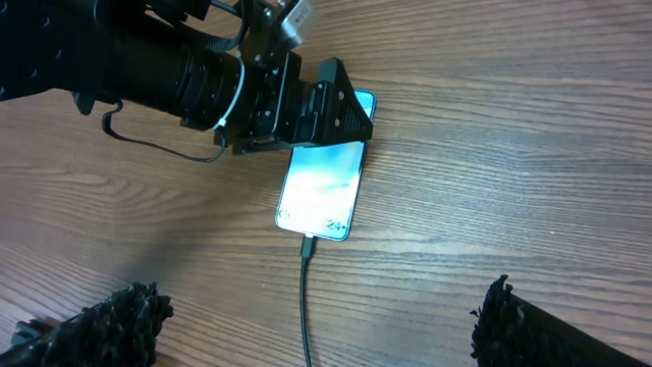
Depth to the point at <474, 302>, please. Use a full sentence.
In camera coordinates, the point at <474, 302> has a depth of 28.3 cm.

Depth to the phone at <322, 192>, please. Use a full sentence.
In camera coordinates, the phone at <322, 192> has a depth of 34.5 cm.

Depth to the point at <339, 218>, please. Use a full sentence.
In camera coordinates, the point at <339, 218> has a depth of 33.2 cm.

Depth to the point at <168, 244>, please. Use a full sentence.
In camera coordinates, the point at <168, 244> has a depth of 40.1 cm.

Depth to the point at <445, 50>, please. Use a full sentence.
In camera coordinates, the point at <445, 50> has a depth of 34.1 cm.

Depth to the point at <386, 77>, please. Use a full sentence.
In camera coordinates, the point at <386, 77> has a depth of 35.5 cm.

